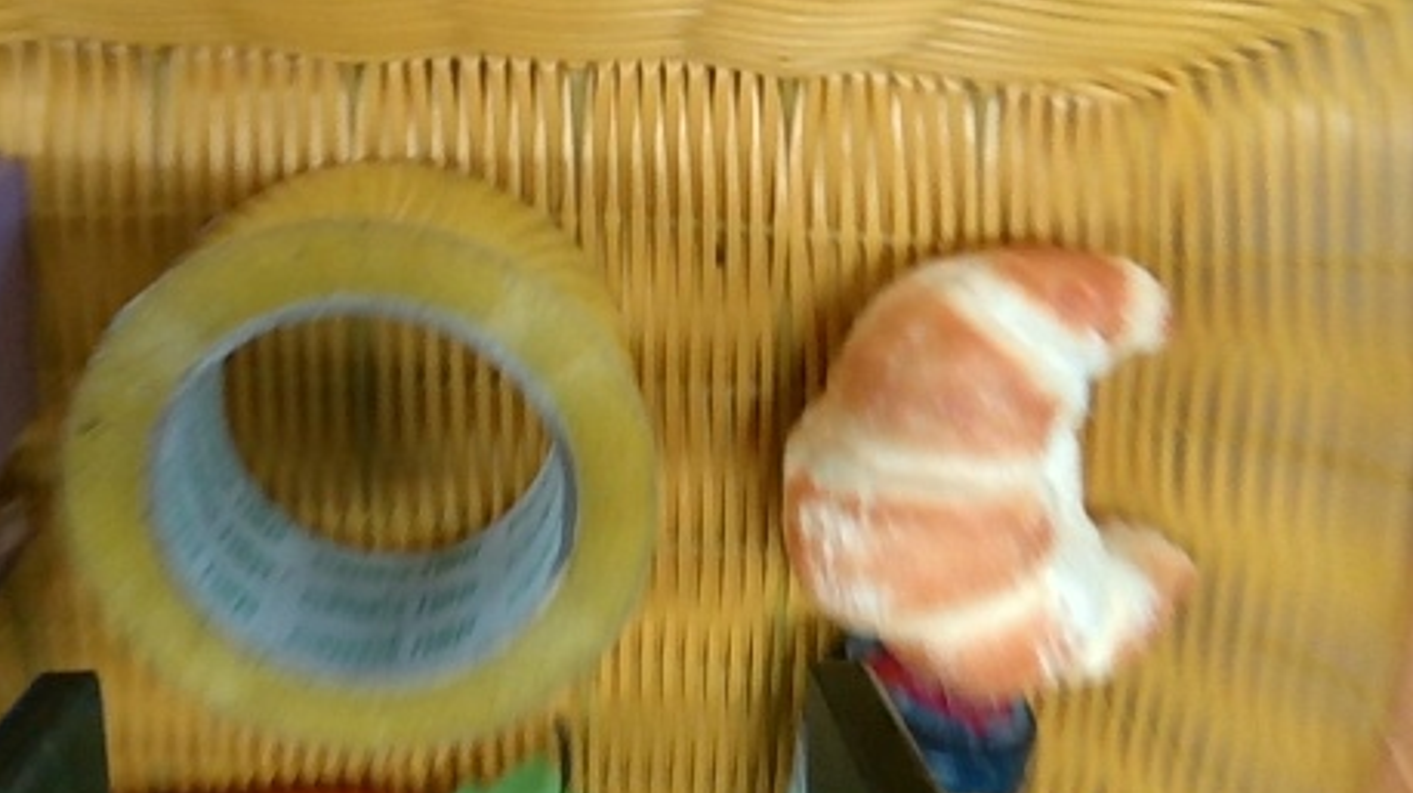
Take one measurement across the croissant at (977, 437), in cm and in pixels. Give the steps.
True size: about 9.1 cm
Edge pixels: (961, 256), (1002, 699)
Size in pixels = sqrt((1002 - 961)^2 + (699 - 256)^2) = 445 px
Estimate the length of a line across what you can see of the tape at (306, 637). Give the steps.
True size: about 11.1 cm
Edge pixels: (184, 259), (566, 684)
Size in pixels = sqrt((566 - 184)^2 + (684 - 259)^2) = 571 px
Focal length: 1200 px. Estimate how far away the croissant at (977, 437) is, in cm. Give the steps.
Depth = focal length * true size / size in pixels = 1200 * 9.1 / 445 = 24.5 cm
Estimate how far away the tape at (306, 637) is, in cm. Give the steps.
Depth = focal length * true size / size in pixels = 1200 * 11.1 / 571 = 23.3 cm
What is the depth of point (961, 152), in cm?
25.4
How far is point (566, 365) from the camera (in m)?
0.216
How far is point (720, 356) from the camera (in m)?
0.267
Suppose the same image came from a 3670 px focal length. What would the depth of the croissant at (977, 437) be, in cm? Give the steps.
Depth = focal length * true size / size in pixels = 3670 * 9.1 / 445 = 75.0 cm
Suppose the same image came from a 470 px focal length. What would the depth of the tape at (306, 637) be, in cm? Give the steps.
Depth = focal length * true size / size in pixels = 470 * 11.1 / 571 = 9.1 cm
